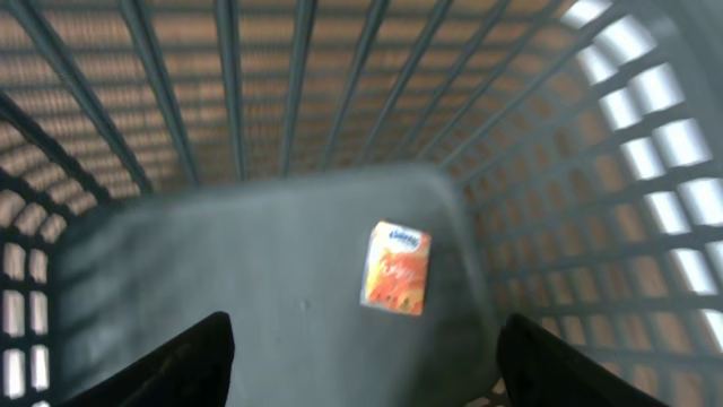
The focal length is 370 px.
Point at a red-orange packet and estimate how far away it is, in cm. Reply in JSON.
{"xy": [398, 256], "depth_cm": 33.8}
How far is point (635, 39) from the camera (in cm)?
21.8
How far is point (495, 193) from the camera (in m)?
0.362
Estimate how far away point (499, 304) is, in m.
0.359
